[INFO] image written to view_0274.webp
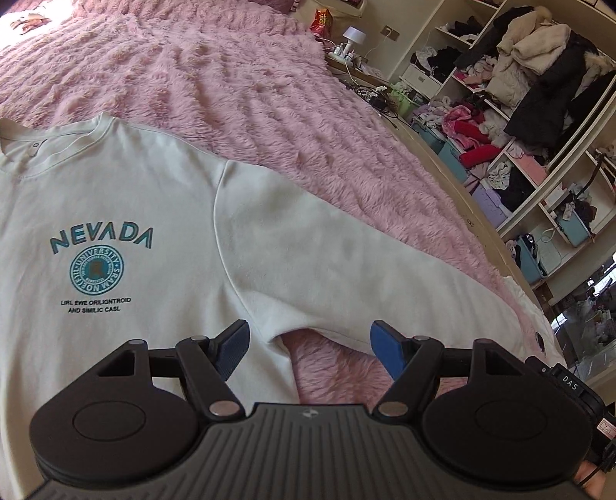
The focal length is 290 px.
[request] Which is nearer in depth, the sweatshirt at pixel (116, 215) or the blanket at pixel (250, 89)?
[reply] the sweatshirt
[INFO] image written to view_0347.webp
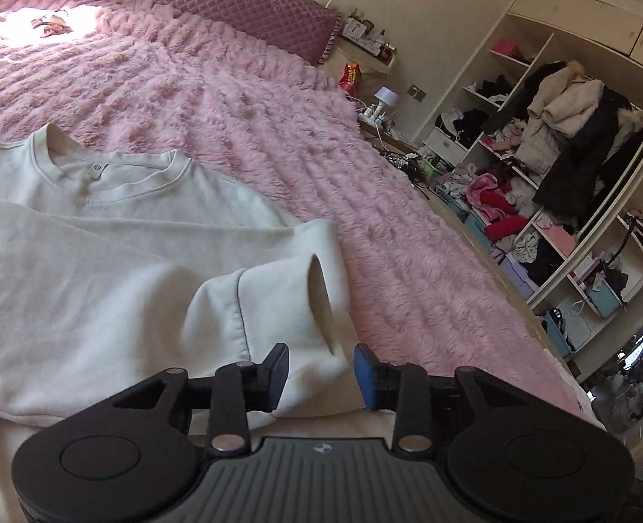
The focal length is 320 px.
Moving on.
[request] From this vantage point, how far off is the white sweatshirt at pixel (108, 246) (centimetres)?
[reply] 18.8 cm
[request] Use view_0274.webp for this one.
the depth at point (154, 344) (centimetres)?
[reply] 16.8 cm
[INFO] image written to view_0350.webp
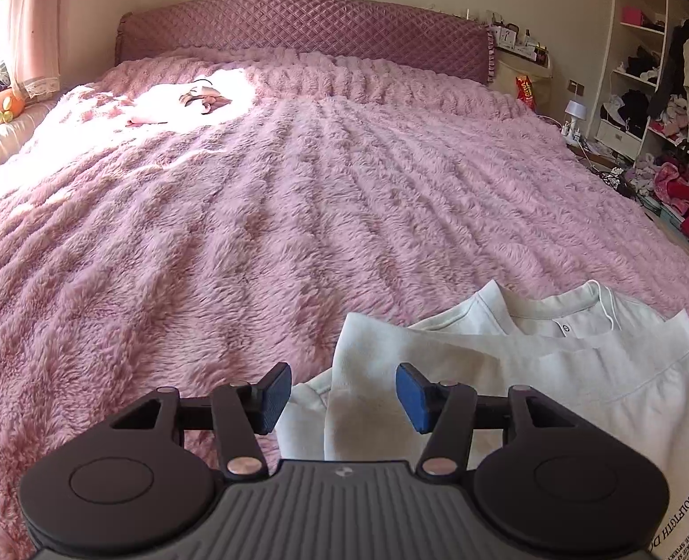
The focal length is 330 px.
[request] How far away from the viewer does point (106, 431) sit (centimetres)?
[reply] 5.8 cm
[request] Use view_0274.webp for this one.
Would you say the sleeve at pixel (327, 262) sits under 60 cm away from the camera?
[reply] yes
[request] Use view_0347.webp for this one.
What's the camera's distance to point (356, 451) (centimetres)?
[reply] 5.6 cm
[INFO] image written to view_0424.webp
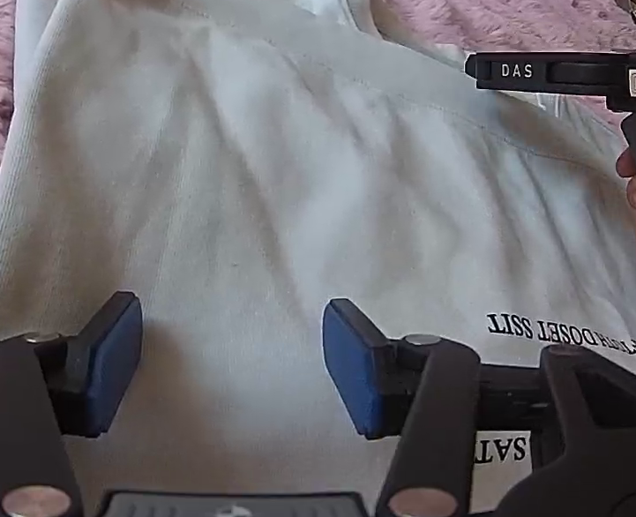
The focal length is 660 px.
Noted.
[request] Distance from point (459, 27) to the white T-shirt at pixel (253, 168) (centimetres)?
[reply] 29.8 cm
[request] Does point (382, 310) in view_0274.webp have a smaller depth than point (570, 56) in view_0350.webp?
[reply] yes
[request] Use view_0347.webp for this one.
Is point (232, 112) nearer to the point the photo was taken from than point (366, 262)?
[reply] no
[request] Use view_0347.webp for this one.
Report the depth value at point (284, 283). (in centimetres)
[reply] 18.9 cm
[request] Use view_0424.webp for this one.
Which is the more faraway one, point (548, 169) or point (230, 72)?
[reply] point (548, 169)
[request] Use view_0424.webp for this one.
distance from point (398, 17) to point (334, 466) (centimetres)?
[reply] 31.6 cm
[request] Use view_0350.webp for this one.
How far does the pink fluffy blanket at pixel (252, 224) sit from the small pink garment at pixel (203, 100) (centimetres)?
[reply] 78.5 cm
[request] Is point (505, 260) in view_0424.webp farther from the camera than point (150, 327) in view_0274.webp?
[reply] yes
